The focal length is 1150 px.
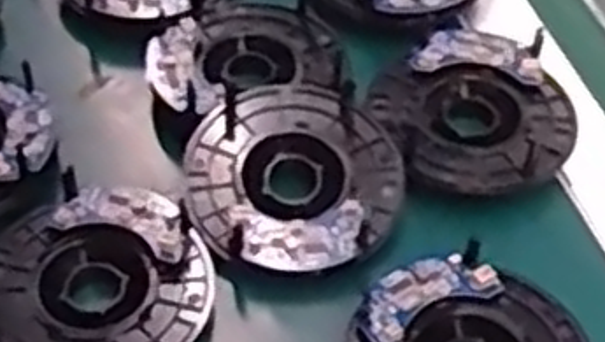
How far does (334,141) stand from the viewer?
568mm

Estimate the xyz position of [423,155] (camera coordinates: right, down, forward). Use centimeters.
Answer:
(5.8, -0.8, 56.3)

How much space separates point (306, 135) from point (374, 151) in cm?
3.4

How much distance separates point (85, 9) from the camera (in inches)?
24.94

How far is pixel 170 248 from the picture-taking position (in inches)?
20.37

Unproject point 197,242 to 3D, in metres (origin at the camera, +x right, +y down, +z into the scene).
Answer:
(-0.048, 0.033, 0.522)

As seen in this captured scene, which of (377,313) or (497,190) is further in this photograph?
(497,190)

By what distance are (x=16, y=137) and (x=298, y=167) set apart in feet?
0.450

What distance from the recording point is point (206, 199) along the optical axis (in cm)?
54.2

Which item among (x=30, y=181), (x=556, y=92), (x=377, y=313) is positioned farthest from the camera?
(x=556, y=92)

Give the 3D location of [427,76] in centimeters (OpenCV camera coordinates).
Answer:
(6.4, -4.9, 60.2)

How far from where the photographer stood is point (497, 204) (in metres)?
0.556

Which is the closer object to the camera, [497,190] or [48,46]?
[497,190]

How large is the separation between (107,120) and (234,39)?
81 millimetres

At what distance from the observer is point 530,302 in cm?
51.3

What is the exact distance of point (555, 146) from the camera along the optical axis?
58.5cm

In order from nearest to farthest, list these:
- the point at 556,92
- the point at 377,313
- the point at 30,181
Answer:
1. the point at 377,313
2. the point at 30,181
3. the point at 556,92

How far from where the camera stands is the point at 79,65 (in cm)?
63.4

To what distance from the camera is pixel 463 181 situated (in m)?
0.559

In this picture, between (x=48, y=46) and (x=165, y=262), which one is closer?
(x=165, y=262)

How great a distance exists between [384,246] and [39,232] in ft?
0.526

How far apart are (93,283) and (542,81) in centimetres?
25.1

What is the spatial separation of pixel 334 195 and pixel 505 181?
0.273ft
